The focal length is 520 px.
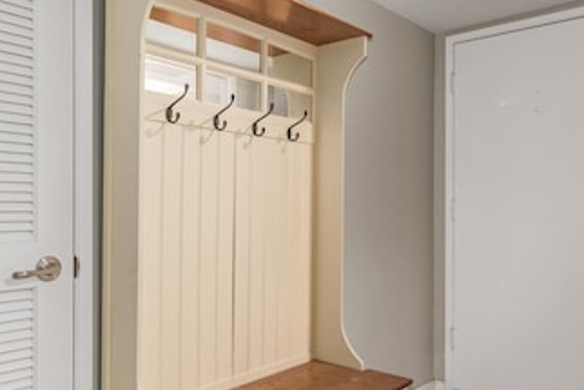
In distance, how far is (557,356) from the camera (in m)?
2.85

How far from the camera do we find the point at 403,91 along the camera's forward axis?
3.02m

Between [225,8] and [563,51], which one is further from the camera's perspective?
[563,51]

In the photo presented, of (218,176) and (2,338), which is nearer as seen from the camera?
(2,338)

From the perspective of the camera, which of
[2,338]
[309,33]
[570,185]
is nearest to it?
[2,338]

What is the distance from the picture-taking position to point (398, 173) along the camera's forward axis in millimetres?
2962

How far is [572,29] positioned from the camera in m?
2.82

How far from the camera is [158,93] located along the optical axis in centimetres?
166

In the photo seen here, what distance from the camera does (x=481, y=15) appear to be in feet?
9.90

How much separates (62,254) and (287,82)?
1105 mm

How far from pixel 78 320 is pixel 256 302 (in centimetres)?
68

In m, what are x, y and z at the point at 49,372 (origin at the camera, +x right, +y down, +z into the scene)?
(-0.70, 0.51, 1.48)

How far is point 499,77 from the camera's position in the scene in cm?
306

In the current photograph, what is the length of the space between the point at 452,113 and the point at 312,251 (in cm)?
156

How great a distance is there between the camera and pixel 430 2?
2.82m

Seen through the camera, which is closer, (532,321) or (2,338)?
(2,338)

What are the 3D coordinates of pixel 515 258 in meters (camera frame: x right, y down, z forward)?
(1.30, 0.37, 3.01)

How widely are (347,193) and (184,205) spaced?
3.44ft

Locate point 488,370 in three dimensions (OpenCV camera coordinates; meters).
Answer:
(1.17, 1.05, 3.09)

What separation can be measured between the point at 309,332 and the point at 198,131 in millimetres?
1013

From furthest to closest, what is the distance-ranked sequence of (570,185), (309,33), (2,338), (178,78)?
(570,185), (309,33), (178,78), (2,338)

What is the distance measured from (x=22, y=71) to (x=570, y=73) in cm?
268

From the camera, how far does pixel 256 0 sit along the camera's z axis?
1.79 metres
